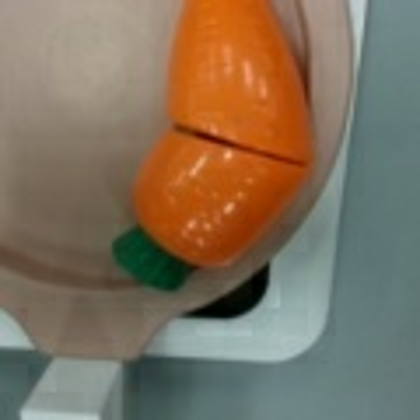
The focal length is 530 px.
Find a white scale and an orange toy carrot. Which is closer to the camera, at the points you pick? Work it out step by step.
White scale: pixel (292, 316), depth ≈ 16.8 cm
Orange toy carrot: pixel (239, 152), depth ≈ 11.2 cm
Compare the depths: 11.2 < 16.8
Answer: orange toy carrot
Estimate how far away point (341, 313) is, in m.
0.204
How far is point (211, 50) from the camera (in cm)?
11.3
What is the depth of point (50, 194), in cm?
15.1
